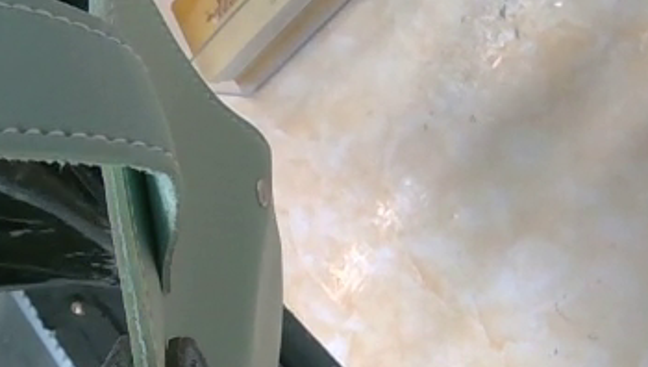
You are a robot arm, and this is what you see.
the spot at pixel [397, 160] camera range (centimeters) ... 39
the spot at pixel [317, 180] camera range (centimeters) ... 42
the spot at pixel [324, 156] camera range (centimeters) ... 41
